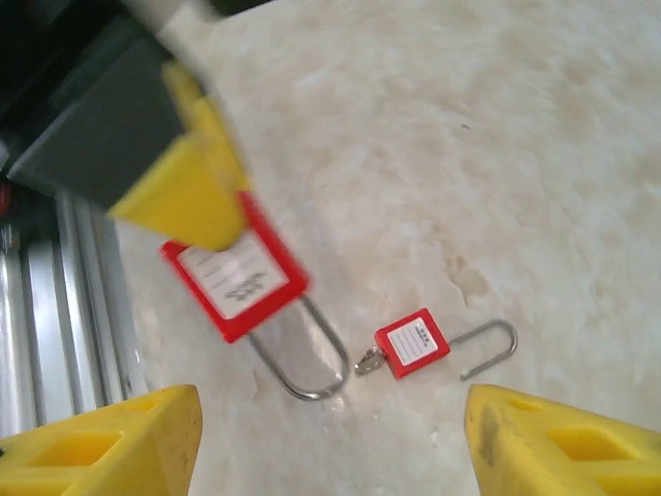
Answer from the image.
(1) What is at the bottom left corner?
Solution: A yellow gripper finger
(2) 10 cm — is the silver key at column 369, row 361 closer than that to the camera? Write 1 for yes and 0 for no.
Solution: 0
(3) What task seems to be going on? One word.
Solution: Grasping
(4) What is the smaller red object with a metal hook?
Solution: An open padlock
